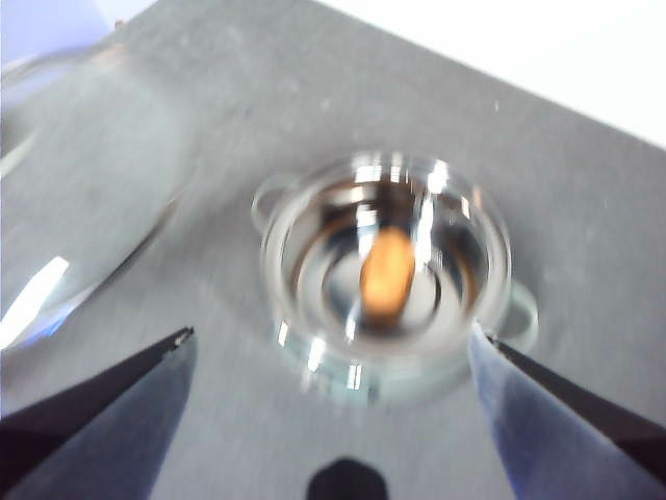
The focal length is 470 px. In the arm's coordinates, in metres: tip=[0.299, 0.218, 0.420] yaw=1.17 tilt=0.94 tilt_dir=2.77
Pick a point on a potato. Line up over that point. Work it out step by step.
Potato: at (386, 274)
Spot straight below the gripper: (347, 488)
Gap right in the picture ~ 0.041 m
Gap up in the picture ~ 0.186 m
Picture right, in the arm's axes = (cos(yaw), sin(yaw)) = (cos(1.17), sin(1.17)) = (0.390, 0.921)
Picture up, in the arm's axes = (-sin(yaw), cos(yaw)) = (-0.921, 0.390)
Move = gap right * picture right + gap up * picture up = 0.041 * (0.390, 0.921) + 0.186 * (-0.921, 0.390) = (-0.155, 0.110) m
Target = tip + move = (0.299, 0.218) + (-0.155, 0.110) = (0.144, 0.328) m
Length of the move = sqrt((-0.155)**2 + 0.110**2) = 0.190 m
Lined up before the move (within 0.02 m)? 0.190 >= 0.02, so no
